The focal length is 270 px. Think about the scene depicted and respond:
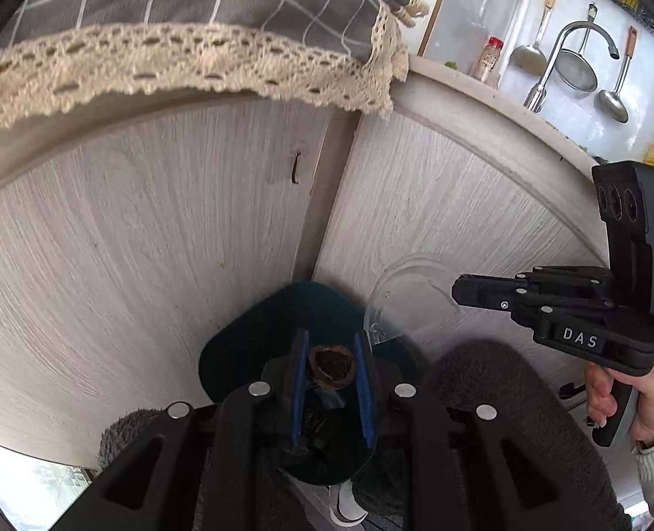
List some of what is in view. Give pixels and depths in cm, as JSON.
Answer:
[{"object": "brown nutshell", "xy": [332, 367], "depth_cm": 12.2}, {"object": "dark bin", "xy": [262, 330], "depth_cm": 37.4}, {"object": "cabinet doors", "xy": [134, 241], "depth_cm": 16.0}]

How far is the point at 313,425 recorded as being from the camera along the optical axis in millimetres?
469

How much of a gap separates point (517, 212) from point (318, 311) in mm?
298

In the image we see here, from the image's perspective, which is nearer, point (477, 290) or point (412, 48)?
point (477, 290)

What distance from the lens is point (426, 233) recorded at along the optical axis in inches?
11.16

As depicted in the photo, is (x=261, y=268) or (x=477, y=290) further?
(x=261, y=268)

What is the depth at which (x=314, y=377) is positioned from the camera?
0.381 ft

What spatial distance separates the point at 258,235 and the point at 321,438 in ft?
1.364

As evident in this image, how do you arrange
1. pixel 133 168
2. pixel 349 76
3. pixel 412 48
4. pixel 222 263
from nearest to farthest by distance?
pixel 133 168 < pixel 349 76 < pixel 222 263 < pixel 412 48

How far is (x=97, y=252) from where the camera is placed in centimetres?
13.7

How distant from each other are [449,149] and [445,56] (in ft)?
0.878

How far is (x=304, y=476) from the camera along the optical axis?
0.224m

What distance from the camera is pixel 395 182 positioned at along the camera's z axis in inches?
11.10

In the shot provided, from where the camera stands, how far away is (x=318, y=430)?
46.3 centimetres

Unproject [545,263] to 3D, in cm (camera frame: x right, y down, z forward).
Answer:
(20.9, -0.2, 19.9)

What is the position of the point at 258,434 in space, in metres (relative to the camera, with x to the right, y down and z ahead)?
(-0.020, 0.048, 0.065)

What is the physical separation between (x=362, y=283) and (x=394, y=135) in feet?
0.692

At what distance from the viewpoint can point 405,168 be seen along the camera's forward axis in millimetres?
265
